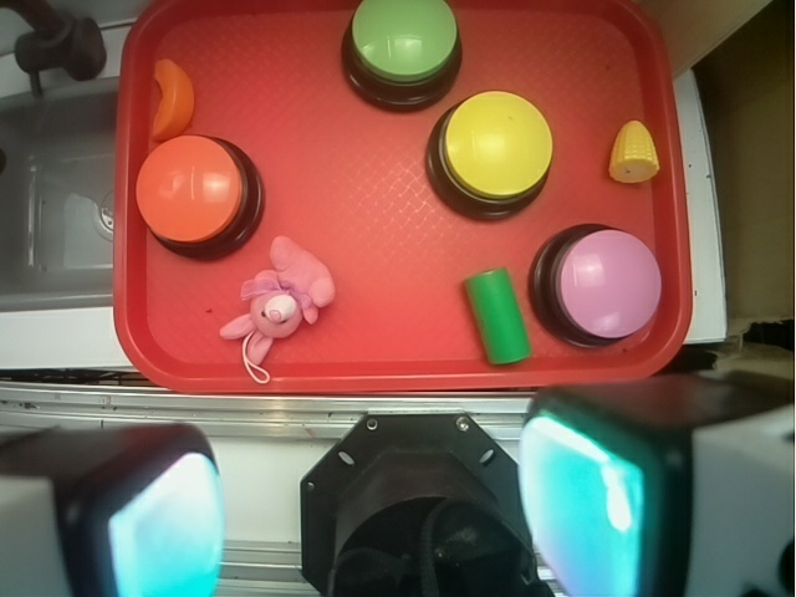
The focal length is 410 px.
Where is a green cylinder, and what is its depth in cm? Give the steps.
Location: (498, 317)
Edges: (484, 272), (513, 363)
Size in the image = √((513 - 484)² + (363 - 272)²) = 96 px
True size ≈ 6.5 cm
Distance = focal length · true size / size in the image = 410 · 6.5 / 96 = 27.8 cm
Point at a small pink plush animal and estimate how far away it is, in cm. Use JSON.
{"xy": [279, 302], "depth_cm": 26.3}
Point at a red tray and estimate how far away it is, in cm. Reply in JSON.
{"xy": [374, 212], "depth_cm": 30.0}
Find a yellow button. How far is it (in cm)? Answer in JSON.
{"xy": [495, 147], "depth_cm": 27.0}
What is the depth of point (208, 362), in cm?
29.6
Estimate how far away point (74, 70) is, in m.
0.311
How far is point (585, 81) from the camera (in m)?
0.312
